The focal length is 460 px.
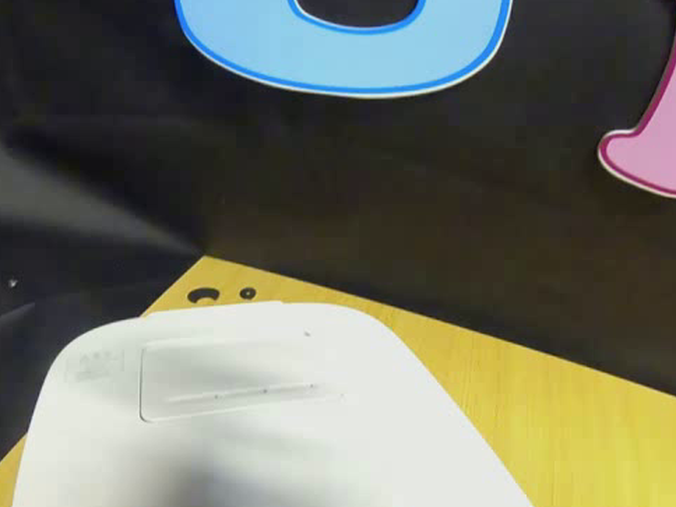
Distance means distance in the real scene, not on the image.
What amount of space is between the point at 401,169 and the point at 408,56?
0.446ft

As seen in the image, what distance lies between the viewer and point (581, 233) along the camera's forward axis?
43.8 cm

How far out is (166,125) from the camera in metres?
0.464

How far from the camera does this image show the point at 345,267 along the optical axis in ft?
1.907

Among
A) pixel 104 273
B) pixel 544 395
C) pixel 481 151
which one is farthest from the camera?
pixel 104 273

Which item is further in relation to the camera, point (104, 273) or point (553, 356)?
point (104, 273)

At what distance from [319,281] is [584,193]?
0.367m

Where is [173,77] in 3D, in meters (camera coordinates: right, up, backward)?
(-0.159, 0.218, -0.416)

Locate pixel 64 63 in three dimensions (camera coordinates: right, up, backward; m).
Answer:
(-0.293, 0.272, -0.408)

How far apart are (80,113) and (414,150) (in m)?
0.387

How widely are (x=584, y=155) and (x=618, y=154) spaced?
0.117 feet

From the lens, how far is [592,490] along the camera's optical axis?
1.371ft

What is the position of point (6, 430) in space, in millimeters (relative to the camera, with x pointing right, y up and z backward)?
(-578, -322, -564)

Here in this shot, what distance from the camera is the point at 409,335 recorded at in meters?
0.591

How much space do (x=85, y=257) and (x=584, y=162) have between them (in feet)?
2.269

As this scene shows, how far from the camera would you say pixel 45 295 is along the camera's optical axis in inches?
25.56

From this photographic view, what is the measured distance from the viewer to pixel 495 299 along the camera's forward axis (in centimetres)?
54.7

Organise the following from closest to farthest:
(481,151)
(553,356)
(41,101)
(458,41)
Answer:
(458,41), (481,151), (41,101), (553,356)

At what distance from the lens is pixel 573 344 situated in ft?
1.836

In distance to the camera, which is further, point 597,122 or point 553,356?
point 553,356

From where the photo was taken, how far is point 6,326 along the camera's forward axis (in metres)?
0.612

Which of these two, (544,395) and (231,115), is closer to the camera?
(231,115)

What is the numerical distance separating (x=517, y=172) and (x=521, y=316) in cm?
23.9
